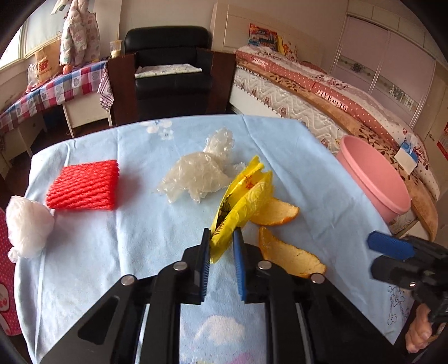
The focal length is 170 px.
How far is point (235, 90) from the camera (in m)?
1.210
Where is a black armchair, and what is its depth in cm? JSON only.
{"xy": [185, 94], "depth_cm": 109.7}
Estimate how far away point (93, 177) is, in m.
0.143
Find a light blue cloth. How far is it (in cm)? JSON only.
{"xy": [92, 248], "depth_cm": 12.3}
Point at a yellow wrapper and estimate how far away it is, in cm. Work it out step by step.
Location: (249, 191)
Endpoints: (222, 198), (248, 220)
Size in pixels = √((248 − 222)² + (220 − 198)²) = 34 px
Real size ≈ 2.7 cm
Distance = focal length × real size / size in pixels = 170 × 2.7 / 34 = 13.5 cm
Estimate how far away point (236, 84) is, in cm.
117.8
